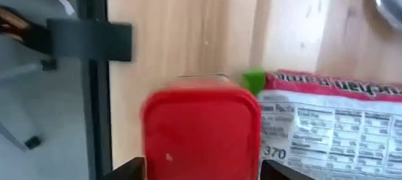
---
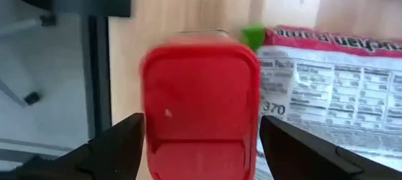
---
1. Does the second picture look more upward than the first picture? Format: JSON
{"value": "no"}
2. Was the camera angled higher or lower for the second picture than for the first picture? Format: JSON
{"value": "lower"}
